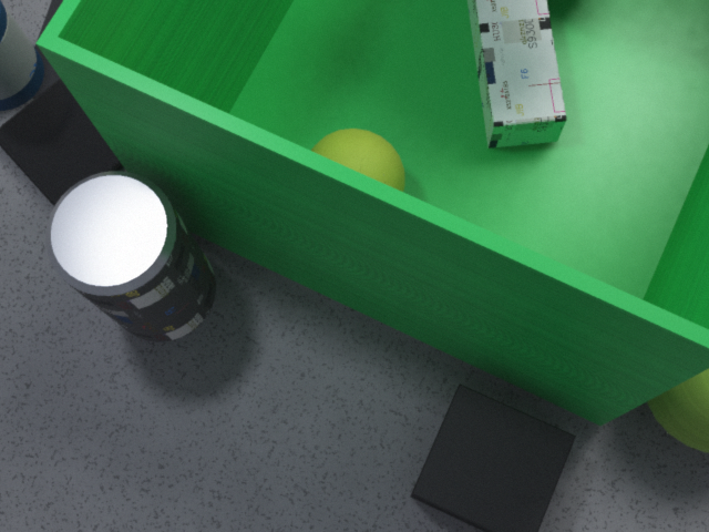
the spot at (334,167) range from camera: 14.6 inches
depth reading for the box @ (492,464): 20.4 inches
the can @ (131,255) z distance from camera: 18.5 inches
farther from camera (the spot at (439,146) vs the spot at (88,52)): The spot at (439,146)
range to the spot at (705,51): 24.4 inches
3D dist the box @ (492,464) to the can @ (131,255): 8.8 inches
depth of the spot at (490,170): 23.7 inches
